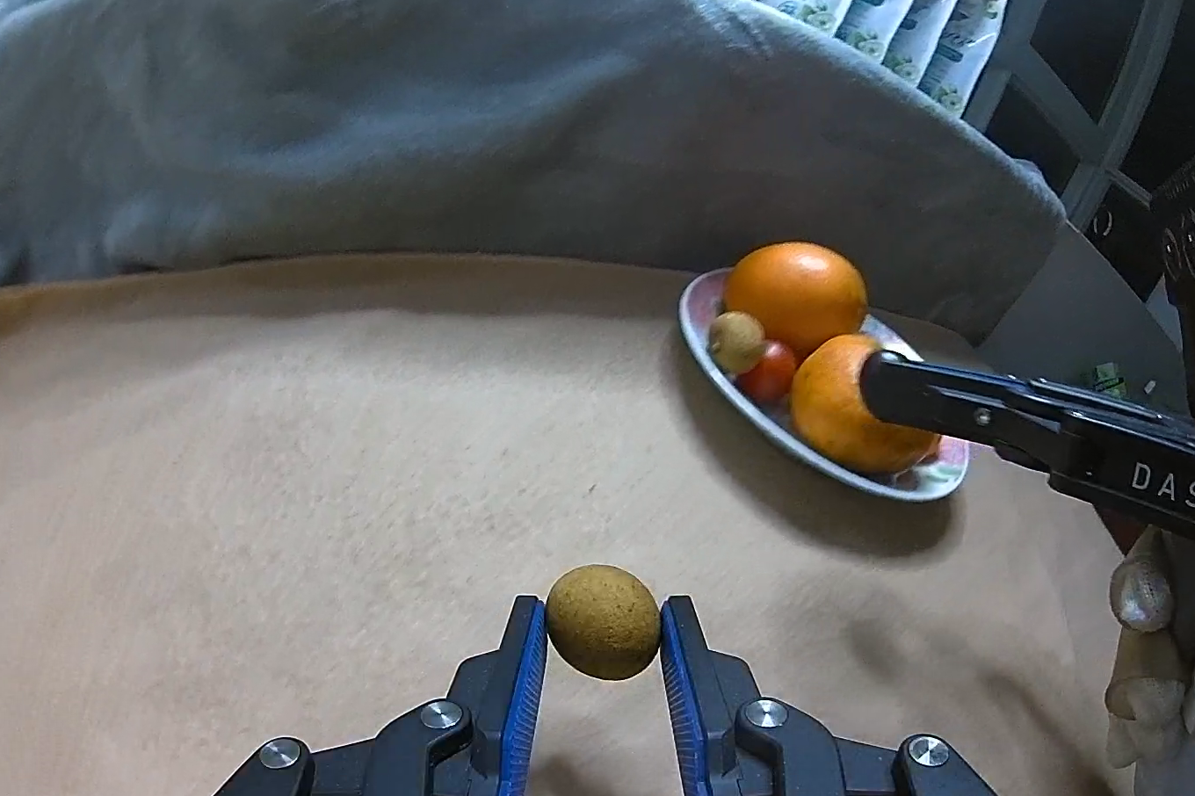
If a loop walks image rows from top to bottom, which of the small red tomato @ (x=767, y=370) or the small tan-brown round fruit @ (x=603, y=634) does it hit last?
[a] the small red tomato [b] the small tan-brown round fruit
b
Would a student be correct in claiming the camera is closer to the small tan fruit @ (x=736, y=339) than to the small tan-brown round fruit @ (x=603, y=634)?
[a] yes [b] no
b
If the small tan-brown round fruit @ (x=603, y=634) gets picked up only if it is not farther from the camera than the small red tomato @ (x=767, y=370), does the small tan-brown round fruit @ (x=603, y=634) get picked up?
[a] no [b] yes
b
